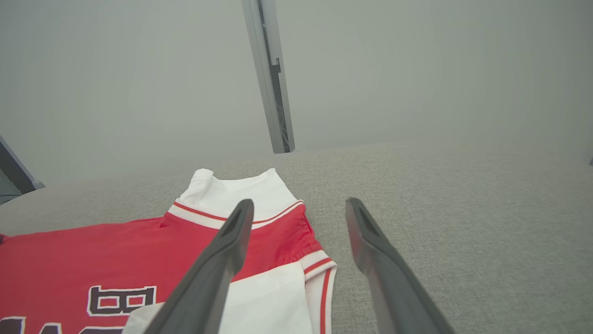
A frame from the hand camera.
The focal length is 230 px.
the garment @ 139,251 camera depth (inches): 9
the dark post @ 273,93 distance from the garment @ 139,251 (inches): 21
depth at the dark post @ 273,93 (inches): 25
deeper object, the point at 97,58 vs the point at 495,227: point at 97,58
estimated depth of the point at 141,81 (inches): 24
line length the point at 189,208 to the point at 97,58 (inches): 26
